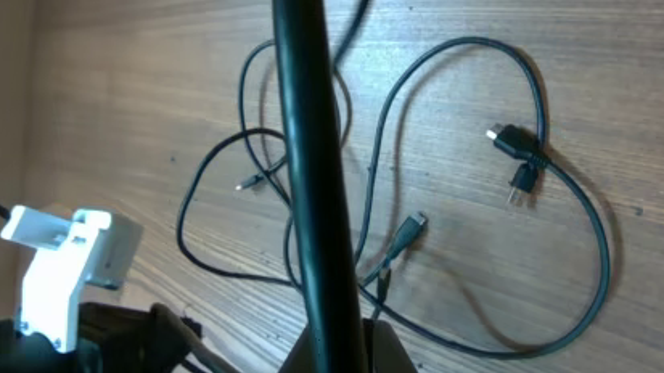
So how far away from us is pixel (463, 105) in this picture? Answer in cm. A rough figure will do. The camera is 42 centimeters from pixel (463, 105).
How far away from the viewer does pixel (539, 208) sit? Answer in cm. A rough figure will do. It's roughly 39 centimeters from the lens.
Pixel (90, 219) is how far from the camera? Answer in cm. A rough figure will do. About 30 centimeters.
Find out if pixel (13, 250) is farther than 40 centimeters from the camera Yes.
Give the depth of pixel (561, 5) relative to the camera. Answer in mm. Pixel (561, 5) sits about 367 millimeters away.
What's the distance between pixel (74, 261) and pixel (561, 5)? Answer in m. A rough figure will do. Approximately 0.36 meters.
